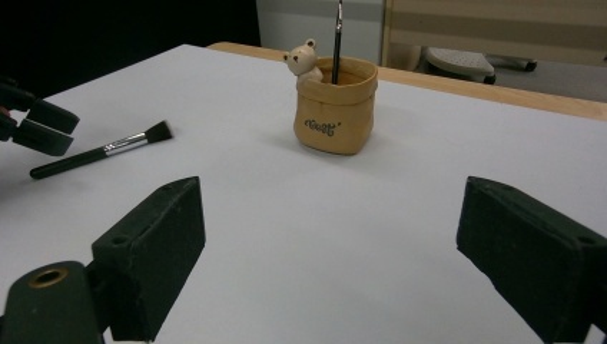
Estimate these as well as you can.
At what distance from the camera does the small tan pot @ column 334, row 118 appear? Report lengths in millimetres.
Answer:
Approximately 290 millimetres
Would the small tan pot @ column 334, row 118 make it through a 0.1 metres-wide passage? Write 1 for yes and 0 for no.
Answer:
1
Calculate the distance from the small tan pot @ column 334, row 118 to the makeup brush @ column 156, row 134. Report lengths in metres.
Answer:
Approximately 0.212 metres
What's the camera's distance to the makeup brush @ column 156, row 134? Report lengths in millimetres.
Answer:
Approximately 361 millimetres
